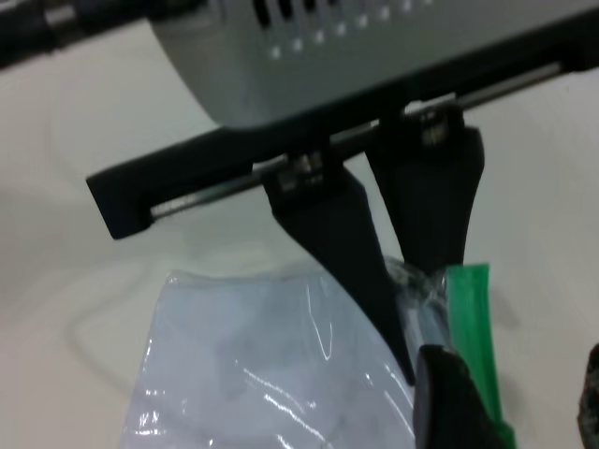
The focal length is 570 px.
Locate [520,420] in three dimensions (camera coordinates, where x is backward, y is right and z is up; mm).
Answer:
(-249, 98, -83)

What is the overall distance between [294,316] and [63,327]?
4.90 inches

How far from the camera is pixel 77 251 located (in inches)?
13.24

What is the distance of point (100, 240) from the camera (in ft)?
1.114

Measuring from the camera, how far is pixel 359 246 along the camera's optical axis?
14.1 centimetres

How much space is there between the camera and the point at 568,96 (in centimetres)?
36.5

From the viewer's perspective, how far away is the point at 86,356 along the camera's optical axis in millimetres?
295

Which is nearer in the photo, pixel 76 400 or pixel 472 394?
pixel 472 394

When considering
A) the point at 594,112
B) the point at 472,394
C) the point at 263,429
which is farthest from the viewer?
the point at 594,112

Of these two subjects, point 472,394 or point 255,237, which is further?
point 255,237

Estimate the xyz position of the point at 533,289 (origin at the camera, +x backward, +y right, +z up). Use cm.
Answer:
(-28.7, 11.9, -3.0)

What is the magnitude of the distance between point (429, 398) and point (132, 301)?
0.237 m

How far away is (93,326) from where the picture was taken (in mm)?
305

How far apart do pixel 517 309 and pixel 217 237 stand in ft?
0.540

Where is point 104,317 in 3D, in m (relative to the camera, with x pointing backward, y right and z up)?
(-0.307, -0.102, -0.047)

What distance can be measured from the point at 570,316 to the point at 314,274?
0.126 metres

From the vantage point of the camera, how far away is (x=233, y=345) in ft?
0.930

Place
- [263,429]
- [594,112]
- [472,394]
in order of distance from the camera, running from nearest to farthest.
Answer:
1. [472,394]
2. [263,429]
3. [594,112]

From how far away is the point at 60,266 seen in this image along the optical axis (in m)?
0.332

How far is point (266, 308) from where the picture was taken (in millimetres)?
296

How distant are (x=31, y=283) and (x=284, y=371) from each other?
158 millimetres

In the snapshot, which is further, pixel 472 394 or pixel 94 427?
pixel 94 427
